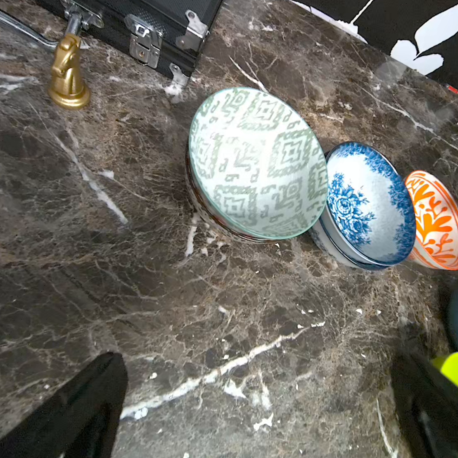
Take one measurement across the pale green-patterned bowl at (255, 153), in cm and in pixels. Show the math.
Real size: about 11.6 cm
Opposite edges: (210, 96), (306, 230)
Size in pixels = sqrt((306 - 210)^2 + (230 - 96)^2) = 165 px
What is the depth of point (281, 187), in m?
0.256
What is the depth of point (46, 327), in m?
0.177
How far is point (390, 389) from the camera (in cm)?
28.2
